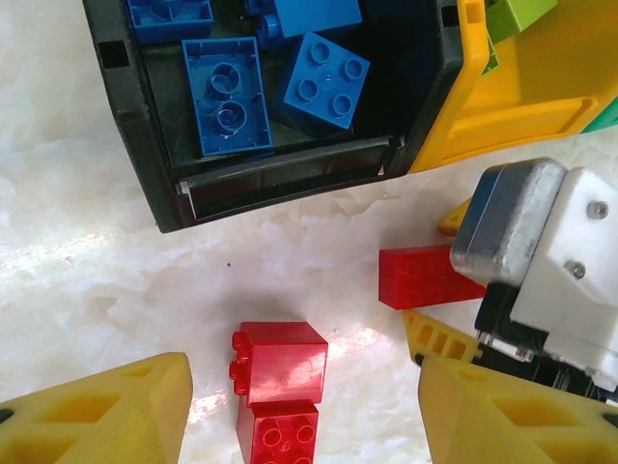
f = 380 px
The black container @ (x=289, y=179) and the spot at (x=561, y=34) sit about 179 millimetres from each other.
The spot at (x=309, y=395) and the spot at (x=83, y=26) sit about 199 millimetres from each other.
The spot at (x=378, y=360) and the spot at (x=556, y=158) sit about 187 millimetres from each other.
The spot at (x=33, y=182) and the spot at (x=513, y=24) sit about 248 millimetres from each other.
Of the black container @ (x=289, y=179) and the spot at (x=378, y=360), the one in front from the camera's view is the black container @ (x=289, y=179).
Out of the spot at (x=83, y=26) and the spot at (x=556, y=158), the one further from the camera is the spot at (x=556, y=158).
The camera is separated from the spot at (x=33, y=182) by 166 millimetres.
